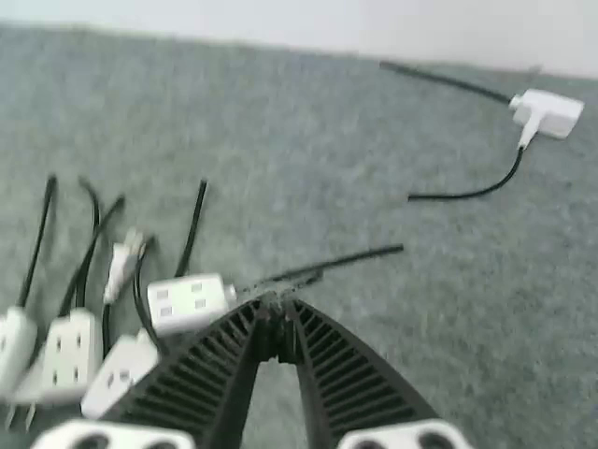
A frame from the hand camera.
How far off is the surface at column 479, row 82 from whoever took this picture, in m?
0.391 meters
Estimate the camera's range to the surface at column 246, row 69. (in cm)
40.6 centimeters
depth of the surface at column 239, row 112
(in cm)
37.9 centimeters
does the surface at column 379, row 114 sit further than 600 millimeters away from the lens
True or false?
False
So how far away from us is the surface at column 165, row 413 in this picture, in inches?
3.1 inches
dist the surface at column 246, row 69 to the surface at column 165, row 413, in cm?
37.7 centimeters
